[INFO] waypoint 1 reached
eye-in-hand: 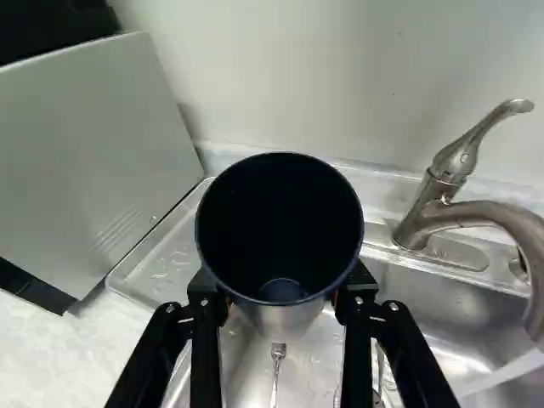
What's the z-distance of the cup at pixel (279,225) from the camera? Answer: 16.2 centimeters
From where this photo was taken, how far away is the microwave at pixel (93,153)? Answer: 29.2 centimeters
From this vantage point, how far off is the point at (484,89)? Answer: 27.9 centimeters
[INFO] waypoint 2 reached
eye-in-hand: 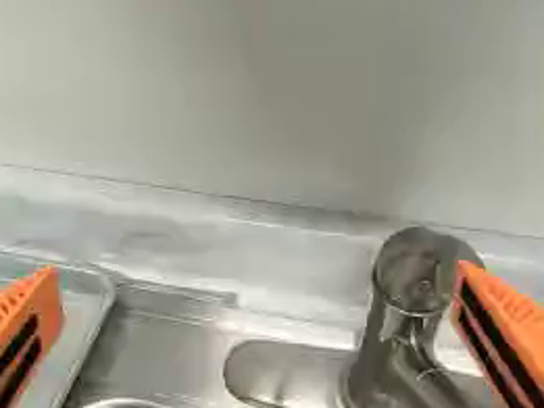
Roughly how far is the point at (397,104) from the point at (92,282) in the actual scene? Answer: 32.4 centimeters
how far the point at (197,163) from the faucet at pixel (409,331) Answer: 22.0 centimeters
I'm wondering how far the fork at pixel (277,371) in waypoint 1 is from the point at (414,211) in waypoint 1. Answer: 41.8 centimeters
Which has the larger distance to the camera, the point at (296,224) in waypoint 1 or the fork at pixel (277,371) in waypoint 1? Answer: the fork at pixel (277,371) in waypoint 1
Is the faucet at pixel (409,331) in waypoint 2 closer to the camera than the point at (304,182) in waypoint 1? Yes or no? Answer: no
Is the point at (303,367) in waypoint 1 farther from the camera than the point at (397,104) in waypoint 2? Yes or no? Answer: yes
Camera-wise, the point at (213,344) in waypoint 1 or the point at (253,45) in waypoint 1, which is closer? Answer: the point at (213,344) in waypoint 1
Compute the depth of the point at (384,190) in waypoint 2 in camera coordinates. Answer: 41.1 centimeters
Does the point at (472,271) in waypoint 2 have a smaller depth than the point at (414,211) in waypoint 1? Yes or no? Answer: yes
